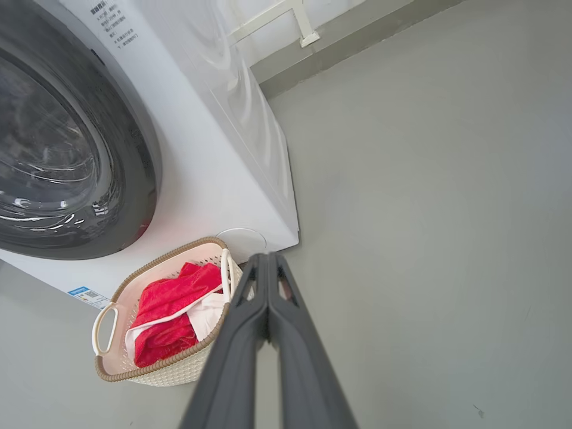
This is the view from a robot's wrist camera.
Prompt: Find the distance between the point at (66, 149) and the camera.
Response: 438 millimetres

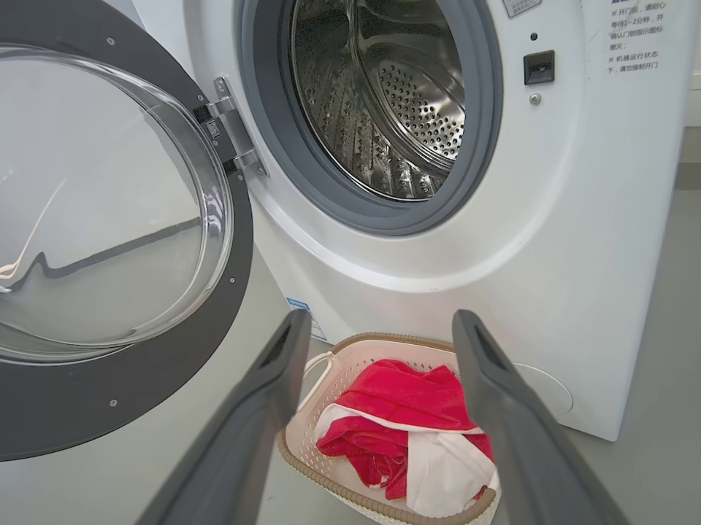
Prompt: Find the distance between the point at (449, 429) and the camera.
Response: 430 millimetres

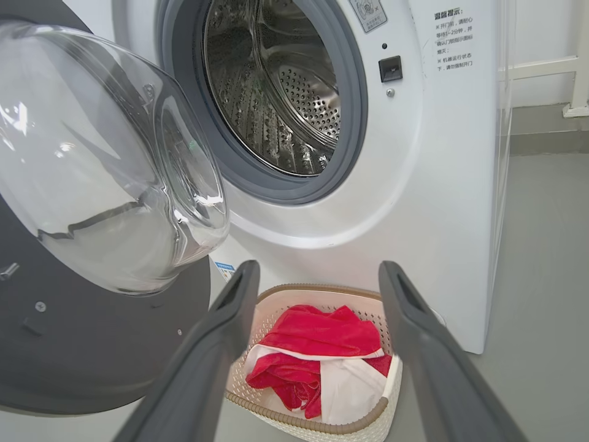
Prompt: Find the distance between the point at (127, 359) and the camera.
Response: 258 millimetres

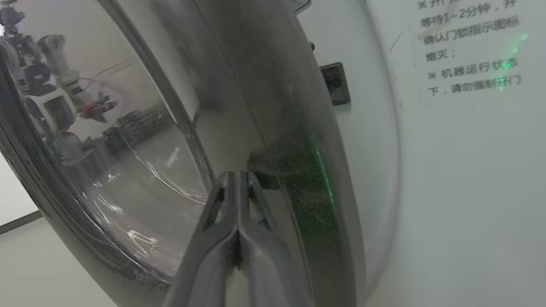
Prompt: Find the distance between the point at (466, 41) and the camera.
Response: 117 millimetres

